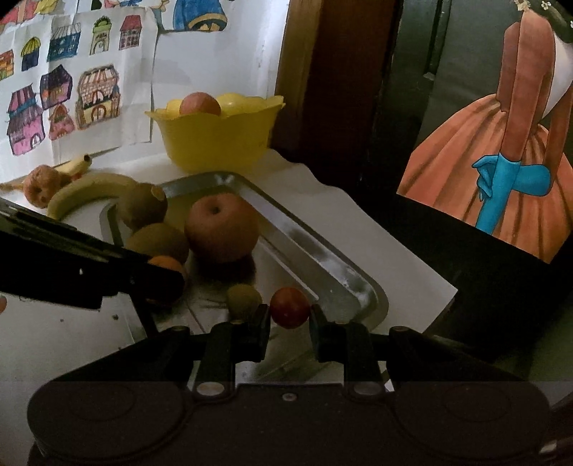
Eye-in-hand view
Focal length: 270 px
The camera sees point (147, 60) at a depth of 0.321 m.
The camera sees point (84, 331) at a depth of 0.170 m.
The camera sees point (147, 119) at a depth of 0.392 m.
